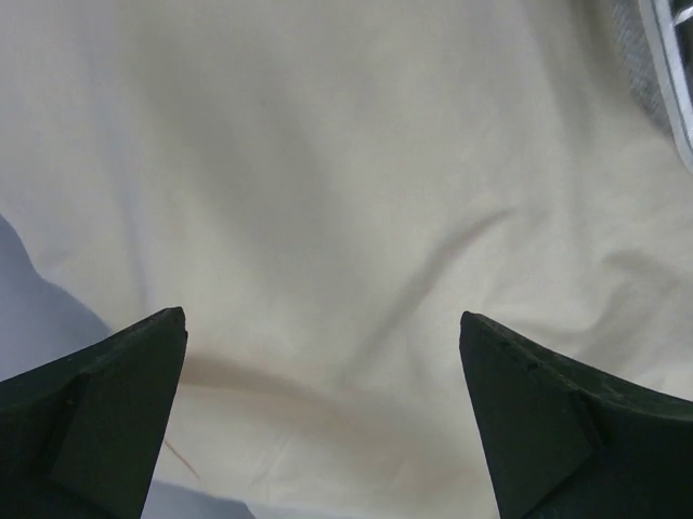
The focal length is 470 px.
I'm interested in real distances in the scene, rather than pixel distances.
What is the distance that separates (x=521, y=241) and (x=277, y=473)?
0.209 meters

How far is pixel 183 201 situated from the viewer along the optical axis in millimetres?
288

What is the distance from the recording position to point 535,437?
9.6cm

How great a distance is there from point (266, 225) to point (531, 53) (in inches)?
6.59

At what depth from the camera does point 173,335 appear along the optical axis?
135mm

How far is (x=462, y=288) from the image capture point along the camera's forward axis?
0.916 feet

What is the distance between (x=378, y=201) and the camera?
26.6cm

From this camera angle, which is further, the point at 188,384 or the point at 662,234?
the point at 188,384

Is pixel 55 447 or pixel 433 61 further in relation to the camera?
pixel 433 61

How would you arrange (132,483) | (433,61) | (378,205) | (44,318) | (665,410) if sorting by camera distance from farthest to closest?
(44,318) > (378,205) > (433,61) > (132,483) > (665,410)

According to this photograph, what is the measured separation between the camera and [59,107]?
0.274 meters

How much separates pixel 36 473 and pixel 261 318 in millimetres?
249

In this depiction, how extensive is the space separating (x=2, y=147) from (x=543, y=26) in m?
0.325

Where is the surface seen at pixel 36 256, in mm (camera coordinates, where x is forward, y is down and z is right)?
(335, -2, -230)

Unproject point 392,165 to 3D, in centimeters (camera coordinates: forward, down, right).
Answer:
(25.5, -5.1, 2.5)

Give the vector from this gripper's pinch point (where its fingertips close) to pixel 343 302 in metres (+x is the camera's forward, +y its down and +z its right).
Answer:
(0.150, 0.008, 0.006)

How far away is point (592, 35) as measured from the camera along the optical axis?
0.210 metres

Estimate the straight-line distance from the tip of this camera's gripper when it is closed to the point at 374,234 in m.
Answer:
0.132

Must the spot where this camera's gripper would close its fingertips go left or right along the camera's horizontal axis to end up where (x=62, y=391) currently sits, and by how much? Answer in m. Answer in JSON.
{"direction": "left", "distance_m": 0.041}

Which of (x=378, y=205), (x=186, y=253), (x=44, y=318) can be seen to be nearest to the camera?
(x=378, y=205)

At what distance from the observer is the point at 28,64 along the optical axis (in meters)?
0.264

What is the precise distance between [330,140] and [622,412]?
21.0 cm

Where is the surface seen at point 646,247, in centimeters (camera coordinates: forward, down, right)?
(25.0, -0.6, 15.8)

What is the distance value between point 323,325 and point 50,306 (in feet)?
0.771

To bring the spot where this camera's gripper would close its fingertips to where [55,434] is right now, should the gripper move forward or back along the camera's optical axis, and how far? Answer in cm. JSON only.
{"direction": "back", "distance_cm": 7.3}

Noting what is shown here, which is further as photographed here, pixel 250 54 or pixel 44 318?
pixel 44 318

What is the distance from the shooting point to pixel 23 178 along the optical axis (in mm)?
303
